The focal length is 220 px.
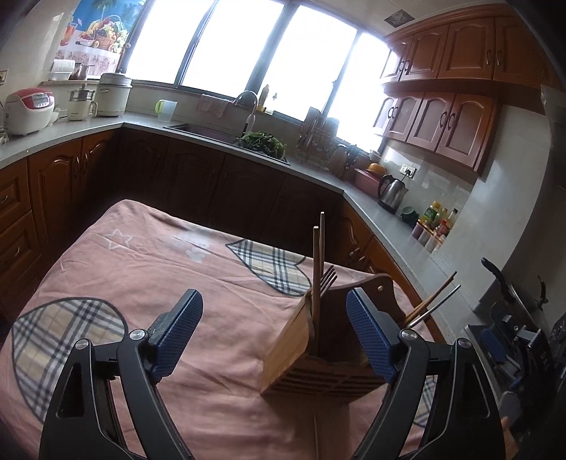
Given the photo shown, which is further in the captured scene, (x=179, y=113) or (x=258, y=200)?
(x=179, y=113)

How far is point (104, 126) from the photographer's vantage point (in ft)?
2.626

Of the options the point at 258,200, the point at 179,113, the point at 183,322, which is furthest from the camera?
the point at 179,113

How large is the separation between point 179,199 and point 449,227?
157.6cm

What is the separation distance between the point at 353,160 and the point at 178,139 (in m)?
1.209

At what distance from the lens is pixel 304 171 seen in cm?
125.2

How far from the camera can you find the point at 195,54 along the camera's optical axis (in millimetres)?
1355

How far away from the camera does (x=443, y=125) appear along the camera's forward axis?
2.585 feet

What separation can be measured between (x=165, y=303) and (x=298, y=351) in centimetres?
20.6

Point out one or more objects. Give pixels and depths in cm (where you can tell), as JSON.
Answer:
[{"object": "wooden utensil holder", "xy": [293, 350], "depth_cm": 18.5}, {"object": "pink plaid-heart cloth", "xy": [141, 283], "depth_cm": 28.6}, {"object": "rice cooker", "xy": [28, 109]}, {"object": "kettle", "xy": [391, 193], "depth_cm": 128.1}, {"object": "fork", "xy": [328, 276], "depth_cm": 19.0}, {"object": "metal handle", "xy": [437, 304]}]

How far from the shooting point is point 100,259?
10.96 inches

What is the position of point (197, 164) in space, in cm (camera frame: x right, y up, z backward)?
(-42.2, 37.9, -113.8)

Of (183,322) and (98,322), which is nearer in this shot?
(183,322)

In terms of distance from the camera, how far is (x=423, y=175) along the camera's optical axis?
48.73 inches

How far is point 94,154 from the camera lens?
0.827 m

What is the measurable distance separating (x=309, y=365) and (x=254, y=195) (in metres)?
1.134

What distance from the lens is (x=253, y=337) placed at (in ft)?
0.948

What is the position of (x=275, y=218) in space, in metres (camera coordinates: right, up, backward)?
(0.016, 0.081, -1.324)
